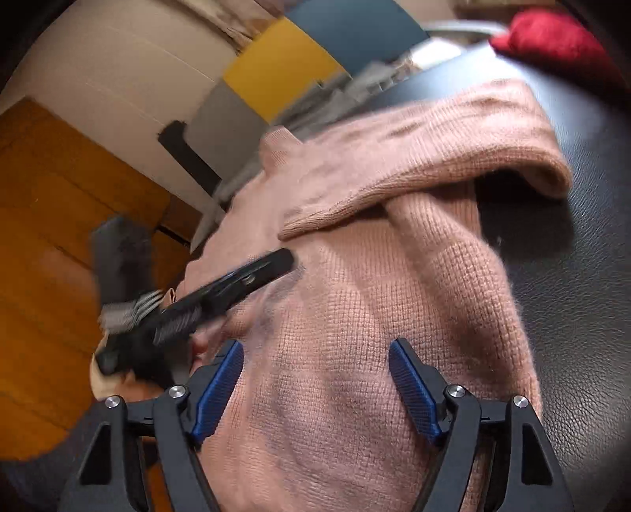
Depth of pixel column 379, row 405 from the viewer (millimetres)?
I'd say 103mm.
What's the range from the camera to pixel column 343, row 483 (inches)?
Its depth is about 3.7in.
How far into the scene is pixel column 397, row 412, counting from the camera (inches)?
That's 3.8in.
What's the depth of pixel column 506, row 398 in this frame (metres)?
About 0.069m.
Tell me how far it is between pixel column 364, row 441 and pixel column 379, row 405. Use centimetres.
It comes to 2.2cm.
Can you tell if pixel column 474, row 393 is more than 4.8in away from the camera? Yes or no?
no
